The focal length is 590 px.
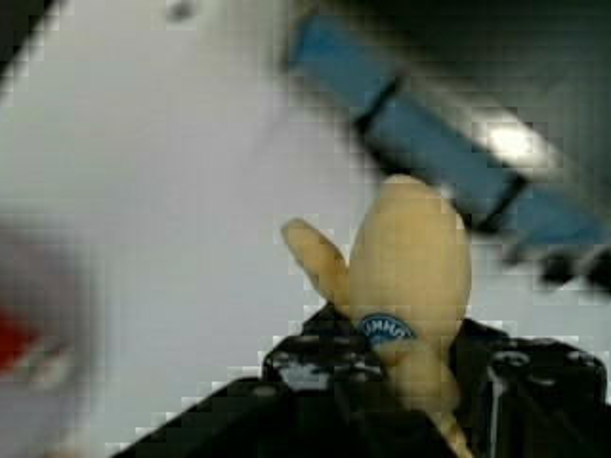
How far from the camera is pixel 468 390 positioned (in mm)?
150

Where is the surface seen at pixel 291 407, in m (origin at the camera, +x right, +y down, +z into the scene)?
(-0.003, 0.033, 0.111)

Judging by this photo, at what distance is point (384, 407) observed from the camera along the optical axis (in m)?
0.10

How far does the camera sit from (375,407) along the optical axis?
10.2 centimetres

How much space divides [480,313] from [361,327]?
1.489 feet

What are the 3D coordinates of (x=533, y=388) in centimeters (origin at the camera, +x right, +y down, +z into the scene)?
(4.4, 3.1, 11.8)

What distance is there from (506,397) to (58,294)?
0.53 meters

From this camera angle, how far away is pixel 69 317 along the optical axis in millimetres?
576

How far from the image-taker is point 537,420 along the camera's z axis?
0.11 metres

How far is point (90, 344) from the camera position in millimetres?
581

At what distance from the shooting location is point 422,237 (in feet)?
0.56

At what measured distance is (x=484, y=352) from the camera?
13.9cm

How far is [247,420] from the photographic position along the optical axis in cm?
9.9

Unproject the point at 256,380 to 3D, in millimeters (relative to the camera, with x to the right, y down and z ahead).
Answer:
(-9, 29, 113)

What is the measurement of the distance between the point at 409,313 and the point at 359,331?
0.051ft
